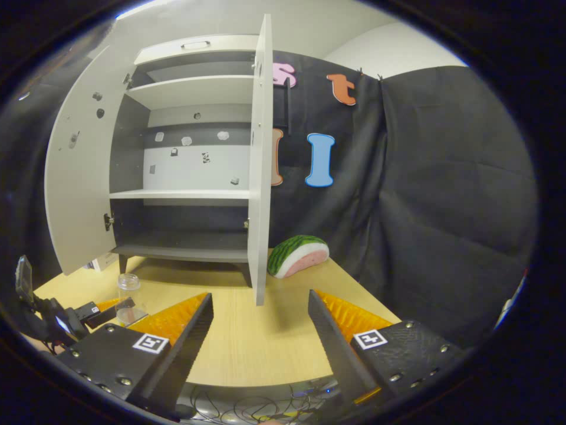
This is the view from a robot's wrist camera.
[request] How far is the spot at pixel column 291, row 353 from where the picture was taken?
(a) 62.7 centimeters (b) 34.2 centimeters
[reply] b
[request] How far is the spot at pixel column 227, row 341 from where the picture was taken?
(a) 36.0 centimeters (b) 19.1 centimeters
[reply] a
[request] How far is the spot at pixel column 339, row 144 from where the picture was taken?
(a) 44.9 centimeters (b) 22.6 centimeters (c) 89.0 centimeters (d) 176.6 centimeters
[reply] c
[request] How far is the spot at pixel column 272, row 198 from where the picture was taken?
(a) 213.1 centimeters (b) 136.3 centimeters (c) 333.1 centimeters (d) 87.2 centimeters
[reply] d
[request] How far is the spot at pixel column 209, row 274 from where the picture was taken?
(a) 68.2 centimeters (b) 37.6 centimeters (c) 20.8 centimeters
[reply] a
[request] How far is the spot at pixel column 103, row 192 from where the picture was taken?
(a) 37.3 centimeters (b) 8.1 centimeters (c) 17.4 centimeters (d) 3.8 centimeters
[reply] a
